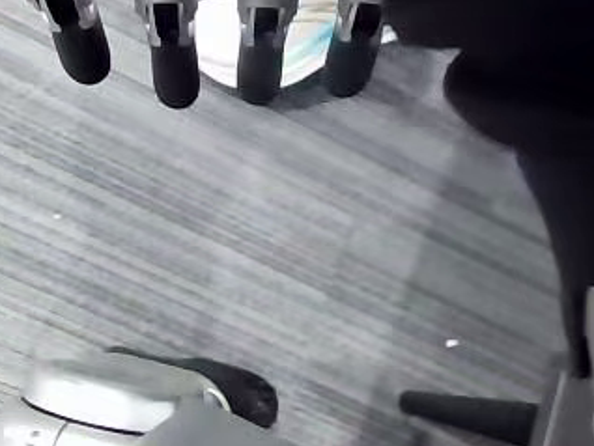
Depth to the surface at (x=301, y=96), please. 67.7 centimetres
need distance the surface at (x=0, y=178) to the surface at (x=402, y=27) 61.4 centimetres
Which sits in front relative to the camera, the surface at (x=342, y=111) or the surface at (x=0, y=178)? the surface at (x=0, y=178)
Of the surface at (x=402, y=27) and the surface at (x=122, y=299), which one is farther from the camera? the surface at (x=122, y=299)
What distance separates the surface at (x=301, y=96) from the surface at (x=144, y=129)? 19.1 centimetres
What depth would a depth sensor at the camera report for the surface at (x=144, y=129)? 63.0 centimetres
